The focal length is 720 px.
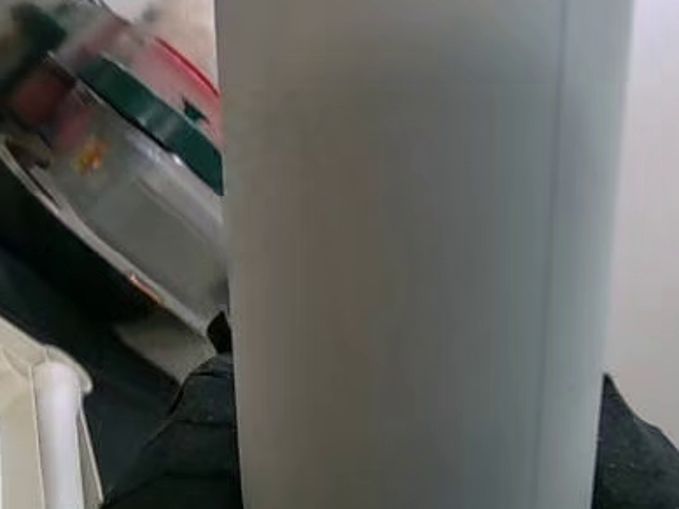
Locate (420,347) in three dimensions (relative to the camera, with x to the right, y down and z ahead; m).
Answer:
(0.007, 0.008, 0.058)

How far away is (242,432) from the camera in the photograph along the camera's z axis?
0.211 feet

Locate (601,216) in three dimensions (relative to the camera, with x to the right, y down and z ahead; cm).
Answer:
(2.6, -0.4, 7.1)

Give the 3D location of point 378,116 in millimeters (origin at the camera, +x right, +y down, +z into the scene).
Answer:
(3, -11, 58)

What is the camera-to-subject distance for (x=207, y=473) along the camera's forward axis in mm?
69

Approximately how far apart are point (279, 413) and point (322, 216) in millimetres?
17

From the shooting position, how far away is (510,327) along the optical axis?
0.058 meters

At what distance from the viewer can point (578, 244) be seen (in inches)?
2.37

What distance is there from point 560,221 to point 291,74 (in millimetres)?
26

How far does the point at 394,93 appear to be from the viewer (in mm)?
58

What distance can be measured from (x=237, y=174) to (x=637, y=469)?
4.8 cm

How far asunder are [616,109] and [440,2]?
0.022m

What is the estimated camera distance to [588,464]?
0.202ft

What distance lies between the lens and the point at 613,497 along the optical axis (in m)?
0.065

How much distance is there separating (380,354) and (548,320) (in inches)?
0.56

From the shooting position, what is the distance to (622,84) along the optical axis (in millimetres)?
68

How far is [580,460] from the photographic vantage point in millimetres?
61
